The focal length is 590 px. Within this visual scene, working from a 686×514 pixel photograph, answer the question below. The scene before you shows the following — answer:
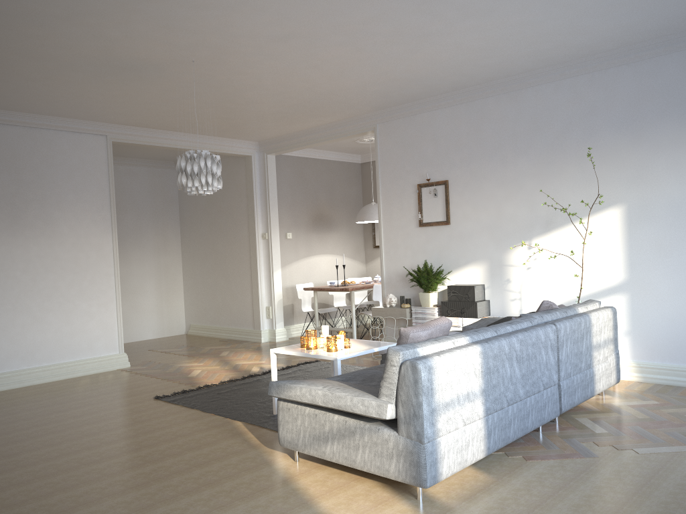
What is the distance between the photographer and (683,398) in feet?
14.5

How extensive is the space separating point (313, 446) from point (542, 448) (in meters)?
1.36

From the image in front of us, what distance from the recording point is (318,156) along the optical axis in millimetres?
9141

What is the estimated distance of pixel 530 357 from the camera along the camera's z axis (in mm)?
3533

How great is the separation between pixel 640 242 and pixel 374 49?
2714 millimetres

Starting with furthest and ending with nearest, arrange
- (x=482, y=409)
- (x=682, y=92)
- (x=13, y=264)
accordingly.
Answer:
1. (x=13, y=264)
2. (x=682, y=92)
3. (x=482, y=409)

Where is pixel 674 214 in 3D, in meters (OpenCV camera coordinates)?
(2.67, -0.42, 4.78)

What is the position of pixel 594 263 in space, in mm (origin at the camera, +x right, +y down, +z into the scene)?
(2218, -27, 5238)

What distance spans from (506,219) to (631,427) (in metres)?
2.51

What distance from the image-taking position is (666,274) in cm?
484

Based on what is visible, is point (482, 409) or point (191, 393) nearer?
point (482, 409)

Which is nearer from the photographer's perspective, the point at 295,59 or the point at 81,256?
the point at 295,59

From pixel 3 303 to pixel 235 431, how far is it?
3.31 metres

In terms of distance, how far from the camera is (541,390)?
11.9ft

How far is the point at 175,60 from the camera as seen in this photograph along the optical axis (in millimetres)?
4682

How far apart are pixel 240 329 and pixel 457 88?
4.63m

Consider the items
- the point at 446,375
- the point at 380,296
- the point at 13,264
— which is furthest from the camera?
the point at 380,296

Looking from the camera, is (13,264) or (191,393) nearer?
(191,393)

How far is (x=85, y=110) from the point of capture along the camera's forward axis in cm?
608

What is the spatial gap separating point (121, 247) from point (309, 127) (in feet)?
11.8

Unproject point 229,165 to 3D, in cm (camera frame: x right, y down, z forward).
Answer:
(-165, -147, 864)

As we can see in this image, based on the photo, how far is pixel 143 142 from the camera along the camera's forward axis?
279 inches

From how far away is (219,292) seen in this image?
29.5 feet
